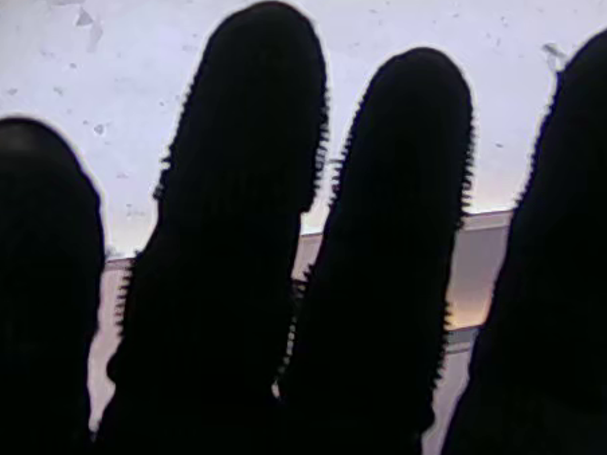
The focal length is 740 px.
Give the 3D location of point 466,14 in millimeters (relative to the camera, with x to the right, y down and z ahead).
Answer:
(144, -189, 632)

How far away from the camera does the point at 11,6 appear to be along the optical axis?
489 millimetres

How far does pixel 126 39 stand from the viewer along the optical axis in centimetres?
52.8

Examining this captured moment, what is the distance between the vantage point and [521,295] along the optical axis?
0.303 ft

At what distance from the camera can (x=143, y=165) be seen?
0.57 meters

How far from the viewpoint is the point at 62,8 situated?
1.649 feet

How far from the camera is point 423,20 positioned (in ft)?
2.03

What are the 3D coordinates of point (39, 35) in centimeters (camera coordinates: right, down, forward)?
(-18.5, -13.6, 50.4)

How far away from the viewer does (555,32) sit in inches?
26.67

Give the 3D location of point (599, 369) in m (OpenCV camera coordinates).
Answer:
(0.035, 0.016, 0.090)

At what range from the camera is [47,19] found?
502mm

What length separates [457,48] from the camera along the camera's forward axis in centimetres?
64.0
